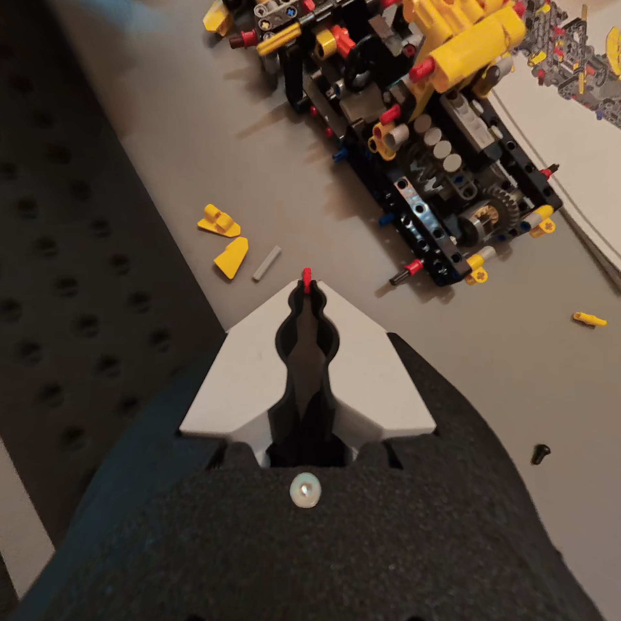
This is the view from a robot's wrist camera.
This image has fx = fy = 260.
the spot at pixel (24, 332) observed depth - 11.7 centimetres
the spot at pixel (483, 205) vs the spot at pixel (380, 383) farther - The spot at pixel (483, 205)
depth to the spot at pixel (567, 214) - 16.8 centimetres
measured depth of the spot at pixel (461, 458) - 5.8 centimetres
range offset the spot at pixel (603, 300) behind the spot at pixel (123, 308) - 4.0 centimetres
